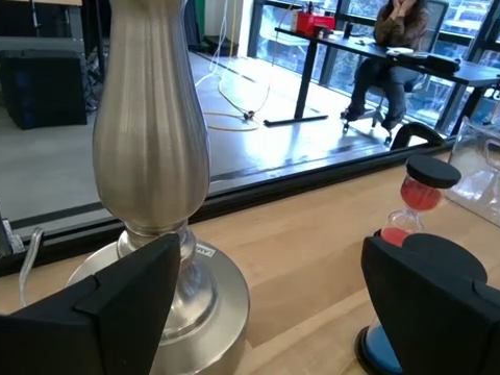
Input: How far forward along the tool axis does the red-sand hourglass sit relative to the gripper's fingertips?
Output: Approximately 179 millimeters.
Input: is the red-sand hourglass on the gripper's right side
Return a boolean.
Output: True
